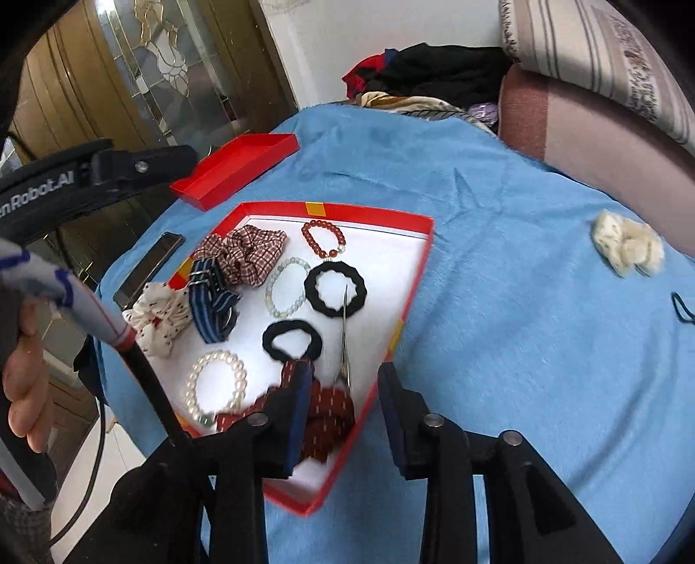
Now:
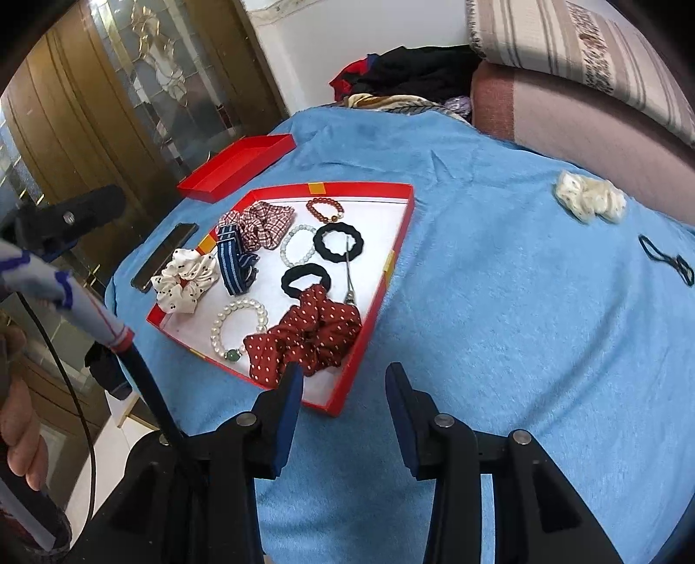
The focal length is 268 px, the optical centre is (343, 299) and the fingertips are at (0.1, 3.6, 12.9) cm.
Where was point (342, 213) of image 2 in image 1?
[344, 246]
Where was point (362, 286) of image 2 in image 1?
[359, 358]
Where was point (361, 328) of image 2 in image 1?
[354, 423]
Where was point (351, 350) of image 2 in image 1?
[340, 446]
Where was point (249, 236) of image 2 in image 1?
[231, 270]
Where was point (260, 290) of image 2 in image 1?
[239, 342]
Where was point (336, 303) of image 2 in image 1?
[325, 389]
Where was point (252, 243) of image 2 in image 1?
[233, 278]
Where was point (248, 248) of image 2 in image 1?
[229, 283]
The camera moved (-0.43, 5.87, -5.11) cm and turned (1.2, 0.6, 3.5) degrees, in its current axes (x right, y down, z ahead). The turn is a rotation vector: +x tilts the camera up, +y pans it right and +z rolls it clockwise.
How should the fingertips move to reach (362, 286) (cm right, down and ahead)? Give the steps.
Match in image 1: (359, 358)
Lens distortion: small
With the camera's turn undone = (359, 358) rotated by (-1.2, -0.6, -3.5) degrees = (360, 363)
Shift in y = 363 - 286 = 77 px
Pixels from centre = 363 - 299 = 64 px
Depth = (focal length · move down - pixels from centre · move ahead) / shift = (268 · 5.87 - 64 · (-5.11)) / 77 = (1573.16 - (-327.04)) / 77 = 1900.2 / 77 = 24.7 cm
Right of the camera = (x - centre x) · depth / focal length = (362 - 343) · 24.7 / 268 = 1.8 cm
Down from the camera = (y - centre y) · depth / focal length = (286 - 299) · 24.7 / 268 = -1.2 cm
From the fingertips = (right, down, depth) - fingertips = (1.8, -1.2, 24.7) - (0.1, 3.6, 12.9) = (1.7, -4.8, 11.8) cm
Would the fingertips close on that exact spot? no
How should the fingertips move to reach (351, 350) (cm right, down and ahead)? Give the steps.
Match in image 1: (340, 446)
Lens distortion: too large to triangulate
Depth by eye ≈ 20.3 cm
Right of the camera = (x - centre x) · depth / focal length = (351 - 343) · 20.3 / 268 = 0.6 cm
Down from the camera = (y - centre y) · depth / focal length = (350 - 299) · 20.3 / 268 = 3.9 cm
From the fingertips = (right, down, depth) - fingertips = (0.6, 3.9, 20.3) - (0.1, 3.6, 12.9) = (0.5, 0.3, 7.4) cm
Would the fingertips close on that exact spot? no
